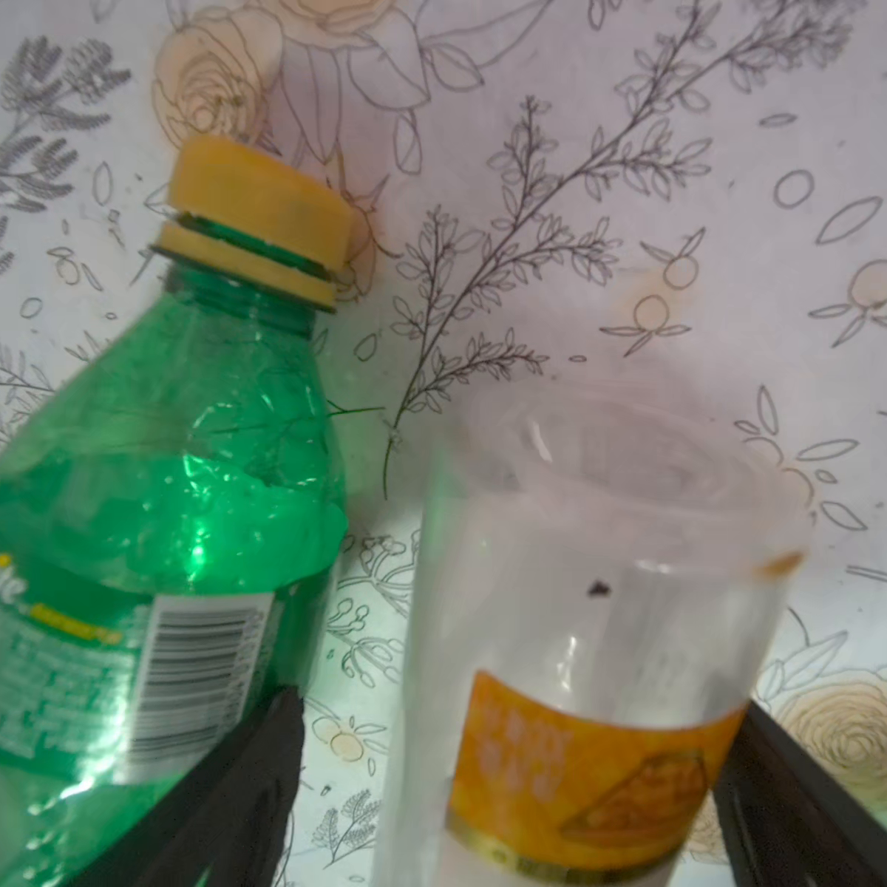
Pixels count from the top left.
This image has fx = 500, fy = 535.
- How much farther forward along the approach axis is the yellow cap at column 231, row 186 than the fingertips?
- Only counting the approach direction, the yellow cap at column 231, row 186 is forward of the fingertip plane by 3.2cm.
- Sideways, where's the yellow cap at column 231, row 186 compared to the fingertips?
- The off-center distance of the yellow cap at column 231, row 186 from the gripper centerline is 4.9cm left.
